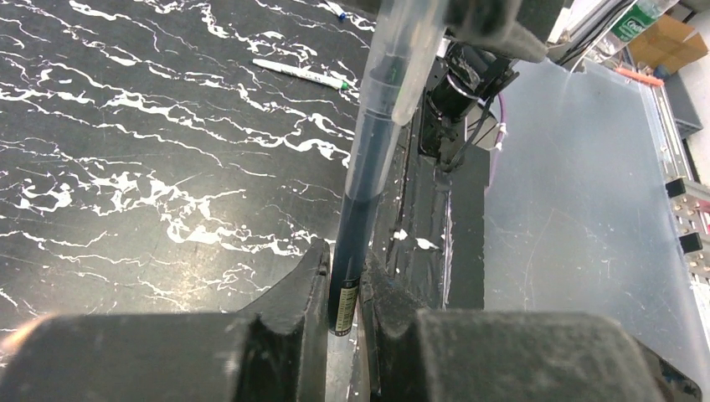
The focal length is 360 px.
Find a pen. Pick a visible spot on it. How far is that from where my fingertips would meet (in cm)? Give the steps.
Where the fingertips would meet: at (342, 247), depth: about 14.9 cm
Pen: at (331, 81), depth: about 50.5 cm
Ahead = object depth - fingertip depth = 50.5 - 14.9 = 35.6 cm
Right of the fingertips: about -2.1 cm
Down from the fingertips: about -18.9 cm
Straight-line distance = sqrt(ahead^2 + right^2 + down^2) = sqrt(35.6^2 + (-2.1)^2 + (-18.9)^2) = 40.4 cm
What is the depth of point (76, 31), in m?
0.420
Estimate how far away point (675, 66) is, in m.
2.167
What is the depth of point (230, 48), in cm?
47.8
